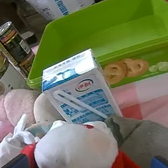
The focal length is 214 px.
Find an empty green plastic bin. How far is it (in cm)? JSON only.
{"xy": [116, 36], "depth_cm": 41.4}
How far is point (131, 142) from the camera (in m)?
0.237
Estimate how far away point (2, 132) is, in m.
0.383
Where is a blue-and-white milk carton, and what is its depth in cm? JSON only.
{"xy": [79, 90], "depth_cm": 22.4}
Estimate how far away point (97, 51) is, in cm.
40.7
